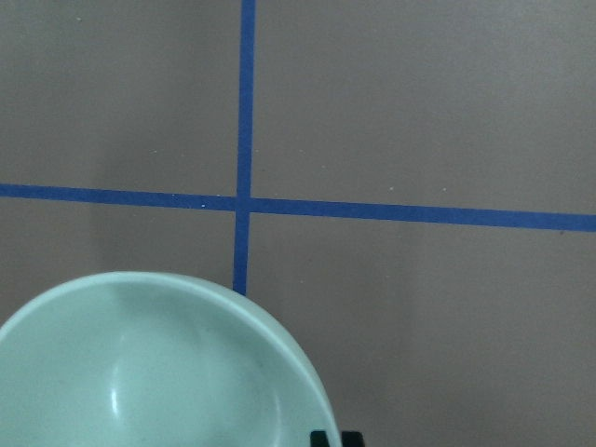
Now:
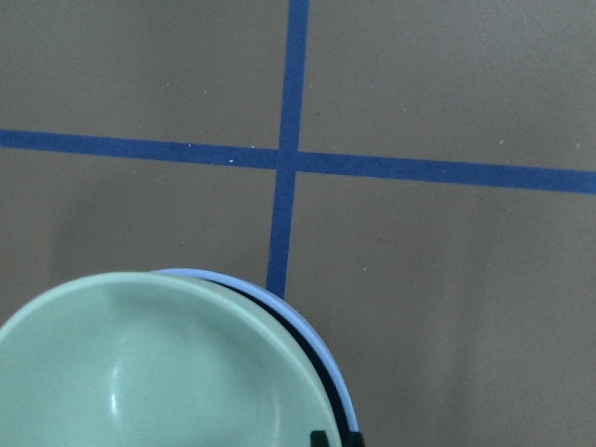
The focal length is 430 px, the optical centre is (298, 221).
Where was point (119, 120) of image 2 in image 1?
[121, 177]
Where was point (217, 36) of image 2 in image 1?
[190, 115]
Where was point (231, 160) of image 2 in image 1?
[203, 205]
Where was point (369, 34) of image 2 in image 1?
[297, 113]
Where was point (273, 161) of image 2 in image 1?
[233, 205]
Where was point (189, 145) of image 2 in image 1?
[173, 195]
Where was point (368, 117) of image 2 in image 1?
[299, 172]
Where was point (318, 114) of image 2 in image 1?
[263, 170]
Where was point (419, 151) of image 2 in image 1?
[335, 195]
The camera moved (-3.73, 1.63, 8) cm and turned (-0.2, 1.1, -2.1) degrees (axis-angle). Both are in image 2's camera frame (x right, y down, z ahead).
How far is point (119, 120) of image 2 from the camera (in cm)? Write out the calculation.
Same point in image 1: (121, 177)
Lens distortion: small
With the camera's turn undone = (121, 177) rotated by (0.2, -1.1, 2.1) degrees = (113, 168)
Parallax in y = 168 - 120 = 48 px
Pixels from centre = 168 - 221 = -53 px
Depth = (focal length · move down - pixels from centre · move ahead) / parallax = (430 · 1.63 - (-53) · 8) / 48 = (700.9 - (-424)) / 48 = 1124.9 / 48 = 23.4 cm
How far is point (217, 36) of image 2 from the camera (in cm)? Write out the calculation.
Same point in image 1: (190, 115)
Lens distortion: small
With the camera's turn undone = (190, 115) rotated by (0.2, -1.1, 2.1) degrees = (185, 109)
Parallax in y = 109 - 36 = 73 px
Pixels from centre = 109 - 221 = -112 px
Depth = (focal length · move down - pixels from centre · move ahead) / parallax = (430 · 1.63 - (-112) · 8) / 73 = (700.9 - (-896)) / 73 = 1596.9 / 73 = 21.9 cm
